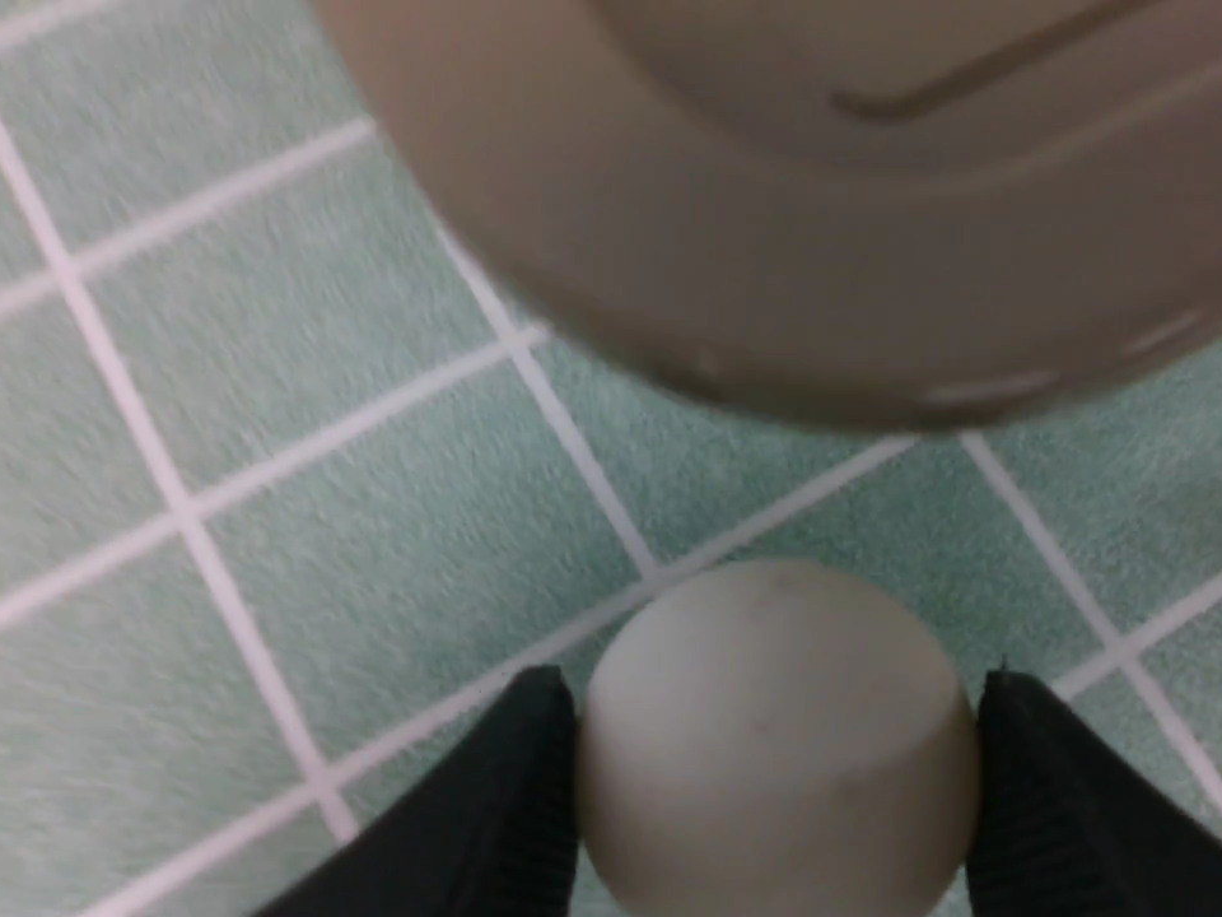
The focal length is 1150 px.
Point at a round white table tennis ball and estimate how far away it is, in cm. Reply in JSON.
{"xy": [777, 746], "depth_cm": 9.9}
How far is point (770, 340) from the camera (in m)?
0.066
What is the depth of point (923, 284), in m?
0.066
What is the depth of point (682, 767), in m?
0.099
